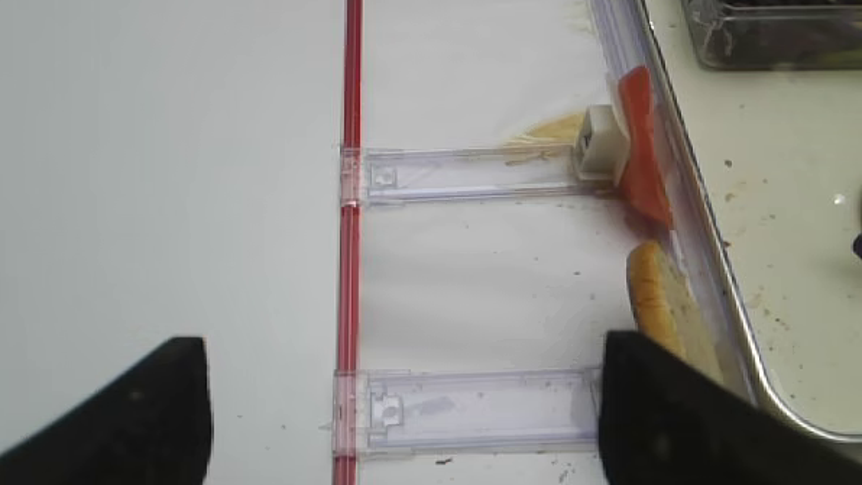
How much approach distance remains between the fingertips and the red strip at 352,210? 253 mm from the fingertips.
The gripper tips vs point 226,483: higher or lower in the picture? In the picture, the gripper tips appear higher than point 226,483.
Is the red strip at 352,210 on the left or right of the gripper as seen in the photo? I'd say left.
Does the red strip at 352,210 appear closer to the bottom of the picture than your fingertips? No.
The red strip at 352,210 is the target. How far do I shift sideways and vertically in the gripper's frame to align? You'd move 25 mm left and 64 mm down.
